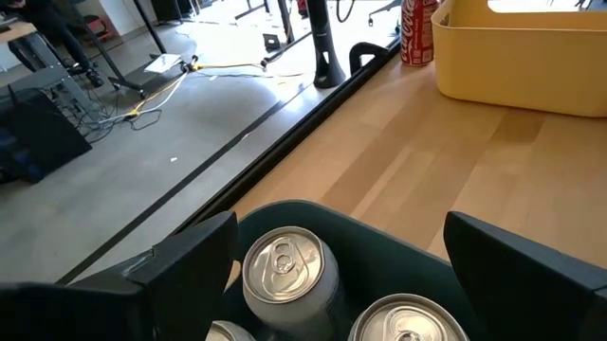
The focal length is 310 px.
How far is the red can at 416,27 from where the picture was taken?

55.1 cm

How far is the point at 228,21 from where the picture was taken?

427.0 cm

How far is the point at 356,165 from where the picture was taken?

43.3 cm

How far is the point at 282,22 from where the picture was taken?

340.1 cm

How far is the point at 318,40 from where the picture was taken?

237.8 cm

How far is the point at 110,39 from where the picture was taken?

457.9 cm

